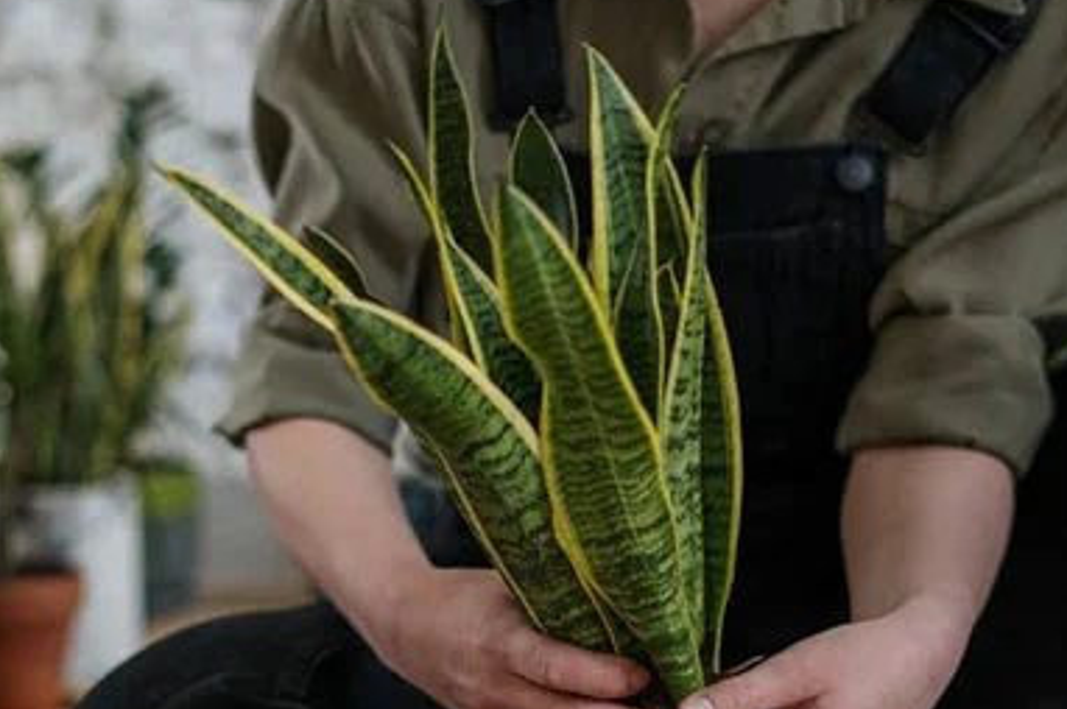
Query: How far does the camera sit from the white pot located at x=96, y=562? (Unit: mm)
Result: 2887 millimetres from the camera.
